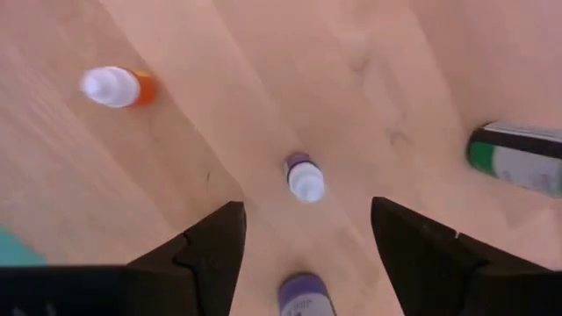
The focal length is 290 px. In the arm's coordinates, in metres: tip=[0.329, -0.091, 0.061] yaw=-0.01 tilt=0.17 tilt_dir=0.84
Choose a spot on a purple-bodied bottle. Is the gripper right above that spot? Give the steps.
Purple-bodied bottle: pixel (304, 178)
Spot straight below the gripper: (294, 177)
Offset right in the image ~ 0.005 m
Offset up in the image ~ 0.000 m
Image right, in the arm's axes = (cos(yaw), sin(yaw)) = (cos(-0.01), sin(-0.01)) = (1.000, -0.010)
Image up, in the arm's axes = (-sin(yaw), cos(yaw)) = (0.010, 1.000)
Move = offset right * image right + offset up * image up = 0.005 * (1.000, -0.010) + 0.000 * (0.010, 1.000) = (0.005, 0.000) m
Target = tip + move = (0.329, -0.091) + (0.005, 0.000) = (0.334, -0.091) m
Length of the move = sqrt(0.005**2 + 0.000**2) = 0.005 m
Lined up (within 0.02 m)? 0.005 < 0.02, so yes
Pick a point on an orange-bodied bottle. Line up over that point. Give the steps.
Orange-bodied bottle: pixel (118, 86)
Spot straight below the gripper: (294, 177)
Offset right in the image ~ -0.078 m
Offset up in the image ~ 0.045 m
Image right, in the arm's axes = (cos(yaw), sin(yaw)) = (cos(-0.01), sin(-0.01)) = (1.000, -0.010)
Image up, in the arm's axes = (-sin(yaw), cos(yaw)) = (0.010, 1.000)
Move = offset right * image right + offset up * image up = -0.078 * (1.000, -0.010) + 0.045 * (0.010, 1.000) = (-0.078, 0.046) m
Target = tip + move = (0.329, -0.091) + (-0.078, 0.046) = (0.251, -0.045) m
Length of the move = sqrt((-0.078)**2 + 0.046**2) = 0.091 m
Lined up to begin with (within 0.02 m)? 0.091 >= 0.02, so no
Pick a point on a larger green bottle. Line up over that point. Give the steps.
Larger green bottle: pixel (515, 157)
Spot straight below the gripper: (294, 177)
Offset right in the image ~ 0.114 m
Offset up in the image ~ 0.010 m
Image right, in the arm's axes = (cos(yaw), sin(yaw)) = (cos(-0.01), sin(-0.01)) = (1.000, -0.010)
Image up, in the arm's axes = (-sin(yaw), cos(yaw)) = (0.010, 1.000)
Move = offset right * image right + offset up * image up = 0.114 * (1.000, -0.010) + 0.010 * (0.010, 1.000) = (0.114, 0.009) m
Target = tip + move = (0.329, -0.091) + (0.114, 0.009) = (0.443, -0.082) m
Length of the move = sqrt(0.114**2 + 0.009**2) = 0.114 m
Lined up to begin with (within 0.02 m)? 0.114 >= 0.02, so no
